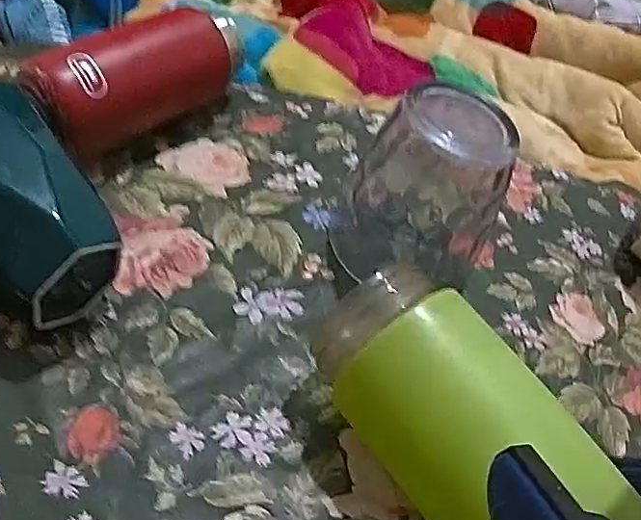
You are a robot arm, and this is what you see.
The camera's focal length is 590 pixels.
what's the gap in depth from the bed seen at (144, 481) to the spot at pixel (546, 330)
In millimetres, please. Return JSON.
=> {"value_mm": 96}
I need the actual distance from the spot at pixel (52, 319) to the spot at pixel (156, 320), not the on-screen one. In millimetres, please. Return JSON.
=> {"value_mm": 45}
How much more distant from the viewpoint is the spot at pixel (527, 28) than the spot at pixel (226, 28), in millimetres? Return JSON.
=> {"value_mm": 424}
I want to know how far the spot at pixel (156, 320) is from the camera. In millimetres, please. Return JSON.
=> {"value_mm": 237}
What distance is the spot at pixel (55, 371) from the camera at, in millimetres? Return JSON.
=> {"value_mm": 210}
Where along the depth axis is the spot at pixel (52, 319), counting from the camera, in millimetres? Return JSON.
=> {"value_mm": 206}
